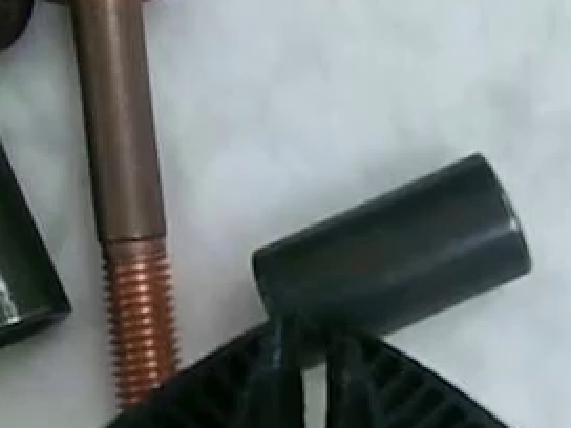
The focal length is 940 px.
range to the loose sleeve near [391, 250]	5 in
